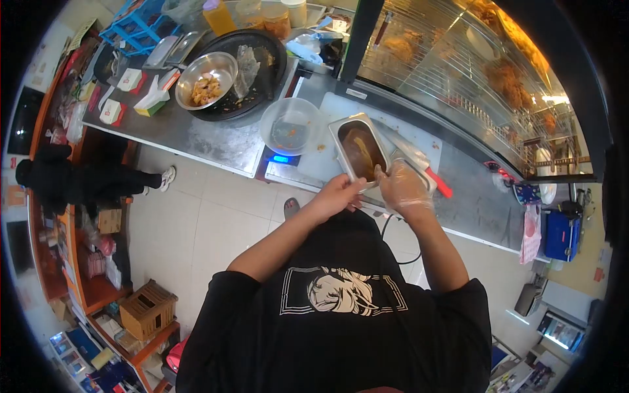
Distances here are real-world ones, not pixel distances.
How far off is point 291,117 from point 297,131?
46 mm

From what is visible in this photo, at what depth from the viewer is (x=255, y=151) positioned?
1.954 ft

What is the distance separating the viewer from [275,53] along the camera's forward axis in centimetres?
52.9

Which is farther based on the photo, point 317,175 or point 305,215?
point 317,175

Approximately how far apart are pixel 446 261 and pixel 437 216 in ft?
1.09

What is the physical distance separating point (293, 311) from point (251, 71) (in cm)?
58.6

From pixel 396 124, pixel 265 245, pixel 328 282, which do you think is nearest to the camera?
pixel 328 282

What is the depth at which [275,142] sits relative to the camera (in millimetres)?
573

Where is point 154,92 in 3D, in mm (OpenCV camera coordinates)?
(-597, -394, 530)

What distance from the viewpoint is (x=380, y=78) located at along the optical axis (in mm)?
472

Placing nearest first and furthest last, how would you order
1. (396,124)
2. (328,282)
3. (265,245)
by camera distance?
(328,282) < (265,245) < (396,124)

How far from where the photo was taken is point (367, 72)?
1.540 ft

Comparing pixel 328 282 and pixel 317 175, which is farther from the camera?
pixel 317 175

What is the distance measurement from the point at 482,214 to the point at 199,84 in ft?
3.75

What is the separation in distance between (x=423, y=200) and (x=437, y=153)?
1.216ft

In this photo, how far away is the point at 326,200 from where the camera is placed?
0.42 metres

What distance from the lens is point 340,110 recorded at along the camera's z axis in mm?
592

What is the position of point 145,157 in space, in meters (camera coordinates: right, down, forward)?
(-1.430, -0.326, 1.310)

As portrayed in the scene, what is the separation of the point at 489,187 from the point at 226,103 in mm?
1022

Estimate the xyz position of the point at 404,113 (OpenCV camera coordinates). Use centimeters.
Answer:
(31.9, -27.6, 59.0)

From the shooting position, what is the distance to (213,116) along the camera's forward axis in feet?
1.79

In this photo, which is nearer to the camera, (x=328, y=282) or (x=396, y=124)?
(x=328, y=282)

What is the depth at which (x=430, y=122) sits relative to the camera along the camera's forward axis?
23.18 inches
